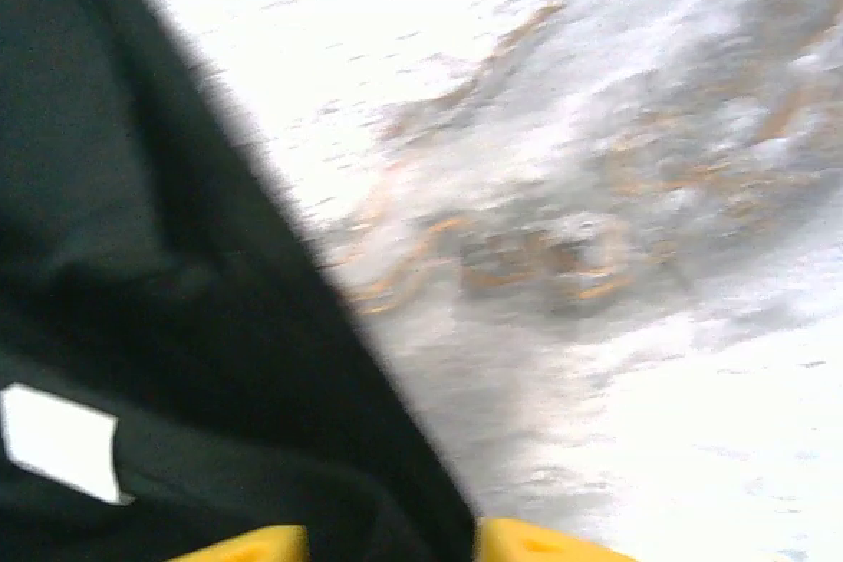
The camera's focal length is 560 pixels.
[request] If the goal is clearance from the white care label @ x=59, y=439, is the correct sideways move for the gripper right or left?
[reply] Right.
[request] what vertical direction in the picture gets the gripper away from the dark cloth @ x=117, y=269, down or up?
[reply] Down.
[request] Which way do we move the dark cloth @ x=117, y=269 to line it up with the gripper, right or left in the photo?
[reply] Right.
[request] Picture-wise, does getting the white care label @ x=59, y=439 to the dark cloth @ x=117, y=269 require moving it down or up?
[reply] Up.
